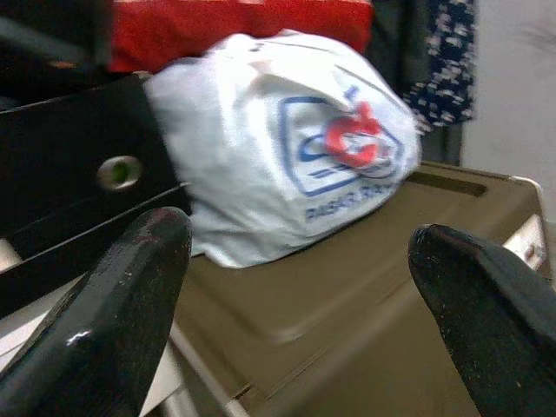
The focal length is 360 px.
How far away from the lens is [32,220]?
9.81 inches

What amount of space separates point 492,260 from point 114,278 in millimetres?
73

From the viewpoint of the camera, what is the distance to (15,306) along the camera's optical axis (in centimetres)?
25.6

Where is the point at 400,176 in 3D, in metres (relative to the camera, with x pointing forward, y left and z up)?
(0.406, -0.139, 0.037)

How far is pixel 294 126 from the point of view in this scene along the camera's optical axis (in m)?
0.34

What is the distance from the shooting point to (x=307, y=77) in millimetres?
342

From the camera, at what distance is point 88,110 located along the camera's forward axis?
0.822 ft

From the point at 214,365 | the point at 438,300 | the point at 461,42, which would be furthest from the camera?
the point at 461,42

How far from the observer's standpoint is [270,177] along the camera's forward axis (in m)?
0.34

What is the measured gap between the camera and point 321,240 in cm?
38.8

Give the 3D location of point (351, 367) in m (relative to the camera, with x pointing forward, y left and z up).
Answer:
(0.247, -0.050, -0.112)

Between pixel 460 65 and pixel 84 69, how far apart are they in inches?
45.50

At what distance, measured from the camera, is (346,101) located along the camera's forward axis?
1.138ft

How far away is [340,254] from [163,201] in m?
0.18

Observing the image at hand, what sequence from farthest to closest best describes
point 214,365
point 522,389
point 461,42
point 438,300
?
1. point 461,42
2. point 214,365
3. point 438,300
4. point 522,389

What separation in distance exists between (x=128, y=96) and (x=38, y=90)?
5.8 centimetres

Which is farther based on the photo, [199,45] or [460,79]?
[460,79]

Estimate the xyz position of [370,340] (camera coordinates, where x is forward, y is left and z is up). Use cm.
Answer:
(25.6, -6.6, -9.6)

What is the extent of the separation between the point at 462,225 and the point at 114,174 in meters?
0.32

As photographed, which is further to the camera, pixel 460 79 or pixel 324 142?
pixel 460 79

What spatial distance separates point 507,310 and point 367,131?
32.5cm

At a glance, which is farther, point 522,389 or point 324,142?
point 324,142

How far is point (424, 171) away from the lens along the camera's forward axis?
46.5cm
